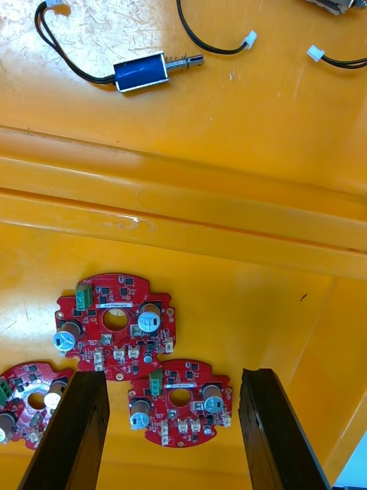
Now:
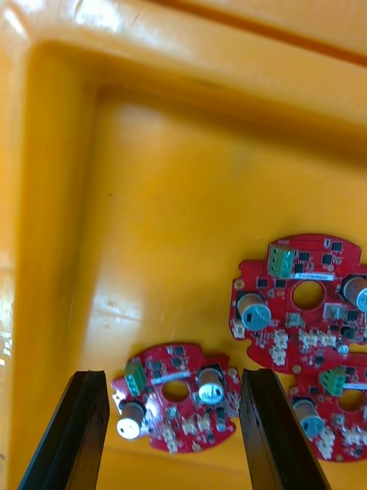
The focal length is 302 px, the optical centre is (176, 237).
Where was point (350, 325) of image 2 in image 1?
[153, 339]
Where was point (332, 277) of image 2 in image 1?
[130, 304]
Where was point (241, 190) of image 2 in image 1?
[46, 245]
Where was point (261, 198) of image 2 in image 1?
[63, 250]
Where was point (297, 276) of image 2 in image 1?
[102, 305]
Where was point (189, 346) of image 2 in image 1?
[40, 364]
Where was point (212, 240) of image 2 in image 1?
[35, 283]
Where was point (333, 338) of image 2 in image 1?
[137, 351]
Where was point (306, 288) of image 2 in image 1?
[114, 314]
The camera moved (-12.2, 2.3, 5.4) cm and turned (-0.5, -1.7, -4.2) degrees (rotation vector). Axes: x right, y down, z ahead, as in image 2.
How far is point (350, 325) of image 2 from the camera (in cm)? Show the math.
Match in image 1: (153, 339)
Lens distortion: small
With the camera's turn undone = (153, 339) rotated by (0.5, 1.7, 4.2) degrees = (155, 334)
Shift in x = 155 - 350 = -195 px
Pixels from centre = 155 - 176 = -21 px
Depth = (focal length × move right - pixels from centre × move ahead) / shift = (302 × (-12.2) - (-21) × 5.4) / (-195) = (-3684.4 - (-113.4)) / (-195) = -3571 / (-195) = 18.3 cm
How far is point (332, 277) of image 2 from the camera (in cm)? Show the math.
Match in image 1: (130, 304)
Lens distortion: small
With the camera's turn undone = (130, 304) rotated by (0.5, 1.7, 4.2) degrees = (135, 298)
Shift in x = 135 - 332 = -197 px
Pixels from centre = 135 - 176 = -41 px
Depth = (focal length × move right - pixels from centre × move ahead) / shift = (302 × (-12.2) - (-41) × 5.4) / (-197) = (-3684.4 - (-221.4)) / (-197) = -3463 / (-197) = 17.6 cm
